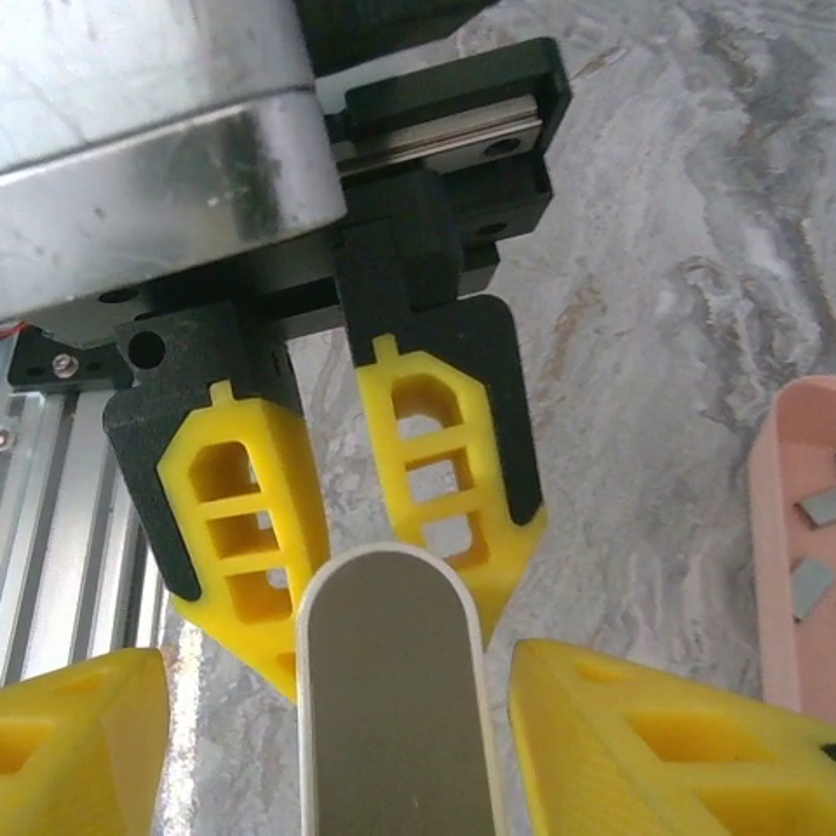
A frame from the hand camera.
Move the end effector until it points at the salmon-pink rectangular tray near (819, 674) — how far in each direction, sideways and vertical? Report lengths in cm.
right by 18.4 centimeters / down by 12.4 centimeters
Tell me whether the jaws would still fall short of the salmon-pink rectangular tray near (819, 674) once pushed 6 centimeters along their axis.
yes
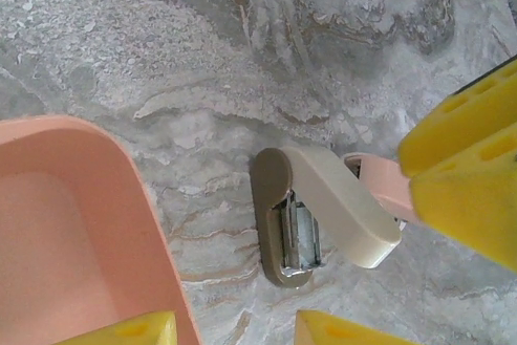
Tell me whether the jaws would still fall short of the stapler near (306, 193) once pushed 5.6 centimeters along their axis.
yes
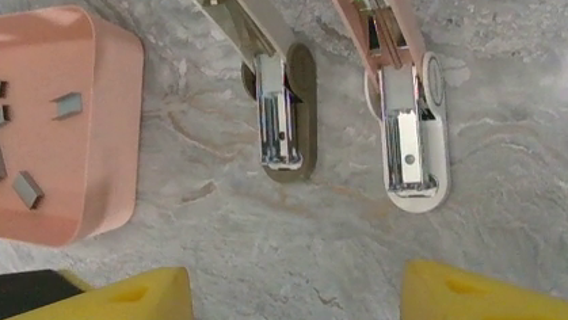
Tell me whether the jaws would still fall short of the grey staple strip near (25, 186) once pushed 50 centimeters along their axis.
no
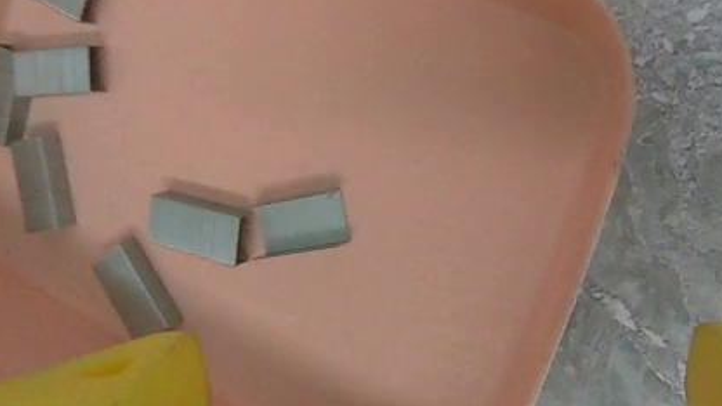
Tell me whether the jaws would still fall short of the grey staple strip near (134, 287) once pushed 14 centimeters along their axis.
no
